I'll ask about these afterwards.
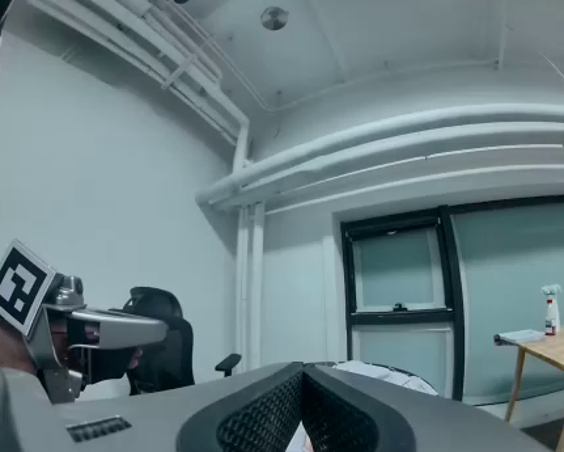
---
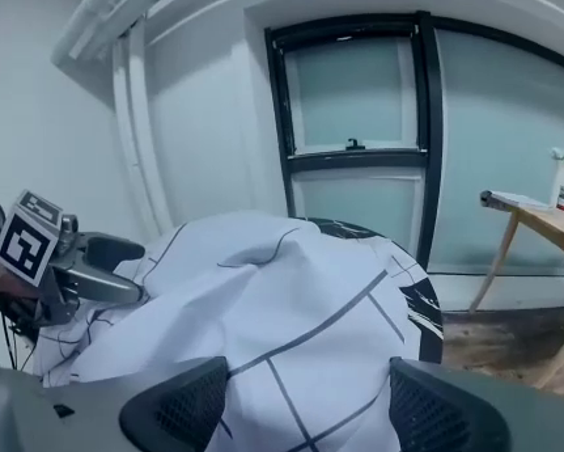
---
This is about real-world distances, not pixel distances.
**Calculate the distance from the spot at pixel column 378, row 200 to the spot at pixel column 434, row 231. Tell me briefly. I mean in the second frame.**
Estimated: 39.5cm.

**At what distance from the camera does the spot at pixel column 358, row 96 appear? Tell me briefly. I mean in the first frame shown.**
Somewhere near 170.1cm.

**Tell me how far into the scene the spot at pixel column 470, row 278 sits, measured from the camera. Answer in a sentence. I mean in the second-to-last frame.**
Its depth is about 106.2cm.

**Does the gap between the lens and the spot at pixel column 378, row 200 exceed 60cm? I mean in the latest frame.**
yep

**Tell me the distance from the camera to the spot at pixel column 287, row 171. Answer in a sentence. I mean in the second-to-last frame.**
It's 149.4cm away.

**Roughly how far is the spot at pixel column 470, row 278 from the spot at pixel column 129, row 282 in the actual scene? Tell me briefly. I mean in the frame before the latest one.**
approx 245.3cm

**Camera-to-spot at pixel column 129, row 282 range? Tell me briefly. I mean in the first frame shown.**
Estimated at 113.0cm.

